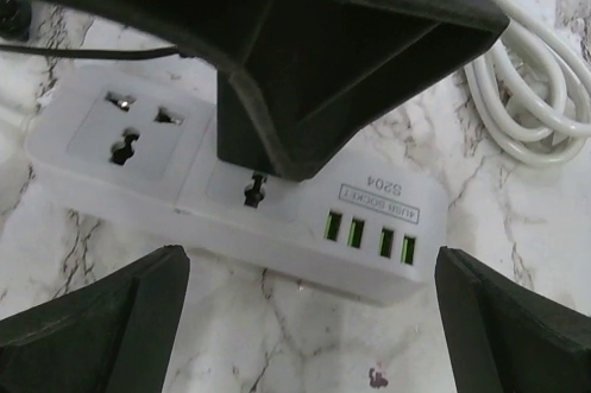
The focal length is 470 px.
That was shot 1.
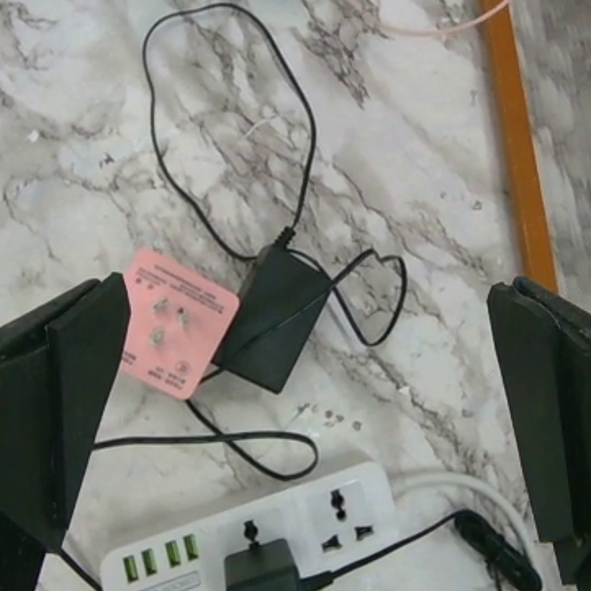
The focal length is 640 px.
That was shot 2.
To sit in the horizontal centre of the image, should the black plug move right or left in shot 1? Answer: right
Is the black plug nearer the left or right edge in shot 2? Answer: right
